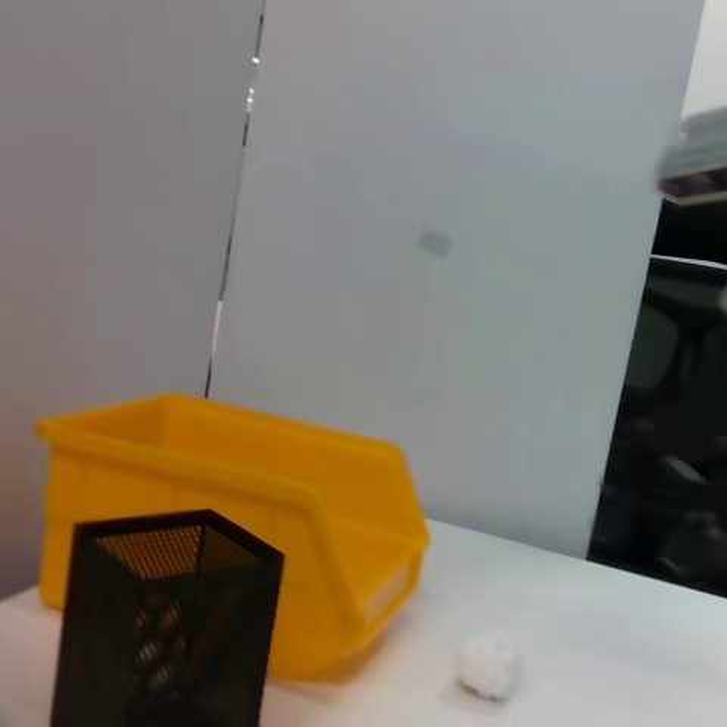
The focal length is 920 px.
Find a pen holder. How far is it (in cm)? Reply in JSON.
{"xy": [162, 620], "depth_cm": 39.4}
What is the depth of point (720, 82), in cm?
208.9
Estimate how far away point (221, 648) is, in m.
0.418
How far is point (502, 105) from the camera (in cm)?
83.6
